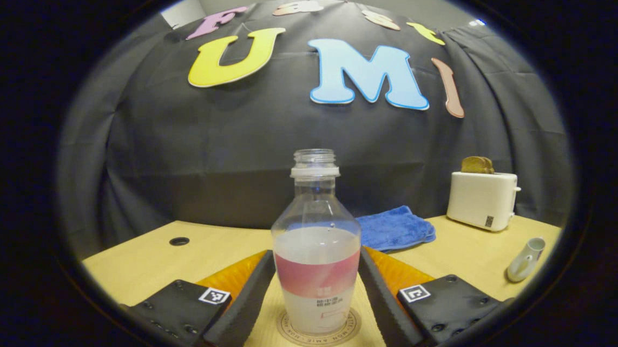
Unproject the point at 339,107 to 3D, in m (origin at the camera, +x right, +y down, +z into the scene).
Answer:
(0.080, -0.202, 0.426)

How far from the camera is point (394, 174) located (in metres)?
0.447

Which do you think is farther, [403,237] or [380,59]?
[380,59]

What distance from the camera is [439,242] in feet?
0.981

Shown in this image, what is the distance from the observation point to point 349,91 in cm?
42.0

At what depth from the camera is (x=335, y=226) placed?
10.0 cm

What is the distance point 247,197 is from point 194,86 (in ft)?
1.540

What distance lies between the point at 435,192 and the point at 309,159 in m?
0.550

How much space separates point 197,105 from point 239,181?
0.314 metres

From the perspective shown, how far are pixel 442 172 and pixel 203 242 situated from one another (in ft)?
2.488

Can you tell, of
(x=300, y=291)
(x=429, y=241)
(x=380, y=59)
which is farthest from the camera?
(x=380, y=59)

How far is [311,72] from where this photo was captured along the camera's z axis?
0.423 m

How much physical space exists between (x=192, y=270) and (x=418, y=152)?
66.4 centimetres

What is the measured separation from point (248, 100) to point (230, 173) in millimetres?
240

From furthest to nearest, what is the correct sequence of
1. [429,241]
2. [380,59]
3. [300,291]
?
1. [380,59]
2. [429,241]
3. [300,291]

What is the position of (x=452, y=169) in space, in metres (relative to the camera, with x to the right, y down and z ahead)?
(0.499, -0.017, 0.447)

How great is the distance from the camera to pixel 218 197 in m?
0.450

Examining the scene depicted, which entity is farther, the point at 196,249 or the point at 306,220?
the point at 196,249

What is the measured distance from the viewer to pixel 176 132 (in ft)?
1.387

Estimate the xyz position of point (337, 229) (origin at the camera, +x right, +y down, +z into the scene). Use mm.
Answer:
(17, 39, 99)

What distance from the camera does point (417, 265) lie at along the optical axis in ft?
0.780

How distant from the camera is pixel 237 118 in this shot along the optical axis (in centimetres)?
42.8
